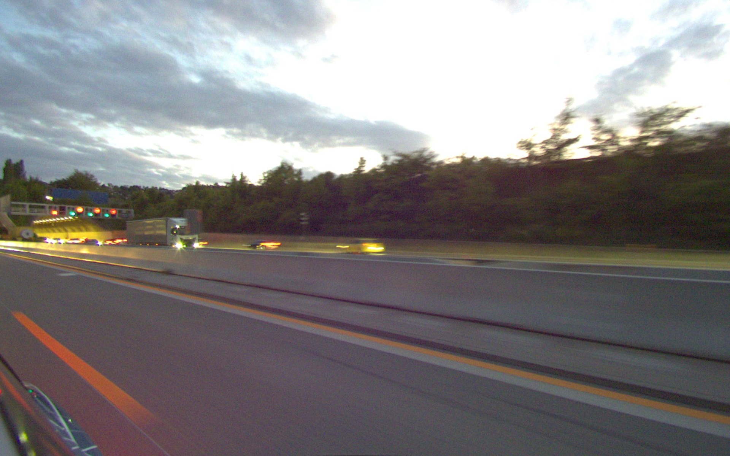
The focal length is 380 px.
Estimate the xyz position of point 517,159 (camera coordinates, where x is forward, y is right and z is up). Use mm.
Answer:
(41914, 17489, 7226)

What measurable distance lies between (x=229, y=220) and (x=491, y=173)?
47.9 meters

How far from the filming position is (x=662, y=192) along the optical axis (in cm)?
2778

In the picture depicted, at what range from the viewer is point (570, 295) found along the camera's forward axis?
198 inches

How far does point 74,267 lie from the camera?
53.7 feet

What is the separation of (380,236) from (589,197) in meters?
21.1

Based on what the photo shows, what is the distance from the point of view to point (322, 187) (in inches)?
2322

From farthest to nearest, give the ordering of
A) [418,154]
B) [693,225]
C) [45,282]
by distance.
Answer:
[418,154]
[693,225]
[45,282]

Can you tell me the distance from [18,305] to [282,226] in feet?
160

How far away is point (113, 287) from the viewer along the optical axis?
10456 mm

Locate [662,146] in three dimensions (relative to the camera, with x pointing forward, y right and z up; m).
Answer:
(32.17, 25.73, 6.58)

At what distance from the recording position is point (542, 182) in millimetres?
38667

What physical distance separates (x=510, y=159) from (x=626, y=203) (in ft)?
48.6

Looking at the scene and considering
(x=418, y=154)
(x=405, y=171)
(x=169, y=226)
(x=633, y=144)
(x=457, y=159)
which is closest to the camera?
(x=633, y=144)

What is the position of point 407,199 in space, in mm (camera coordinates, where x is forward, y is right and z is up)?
(47988, 6040, 3377)

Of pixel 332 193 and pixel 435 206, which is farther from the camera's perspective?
pixel 332 193

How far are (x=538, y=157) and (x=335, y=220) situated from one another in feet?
86.9

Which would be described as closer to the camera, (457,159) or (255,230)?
(457,159)

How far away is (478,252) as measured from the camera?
33.4 m

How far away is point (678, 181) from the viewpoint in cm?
3156

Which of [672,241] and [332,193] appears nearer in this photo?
[672,241]

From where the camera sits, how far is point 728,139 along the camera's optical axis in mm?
32008

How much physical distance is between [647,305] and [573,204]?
31.3m
